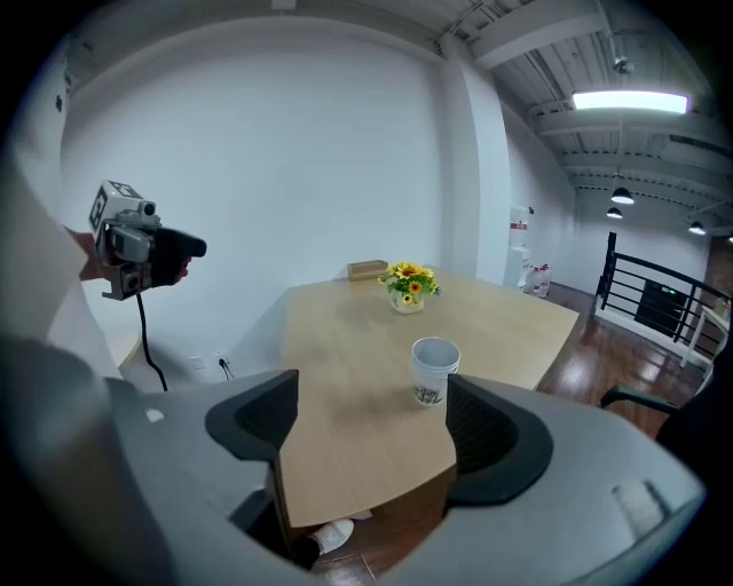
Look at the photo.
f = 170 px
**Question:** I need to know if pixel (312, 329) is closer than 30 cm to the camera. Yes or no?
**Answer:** No

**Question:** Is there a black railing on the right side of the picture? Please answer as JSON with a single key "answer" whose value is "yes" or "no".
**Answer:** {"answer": "yes"}

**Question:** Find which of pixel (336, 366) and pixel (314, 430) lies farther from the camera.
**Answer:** Pixel (336, 366)

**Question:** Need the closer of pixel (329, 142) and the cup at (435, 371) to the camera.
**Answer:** The cup at (435, 371)

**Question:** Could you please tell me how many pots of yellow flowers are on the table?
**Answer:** Just one pot

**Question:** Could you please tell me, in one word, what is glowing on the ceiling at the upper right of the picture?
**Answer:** Light

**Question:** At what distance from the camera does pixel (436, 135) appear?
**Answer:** ~100.5 cm

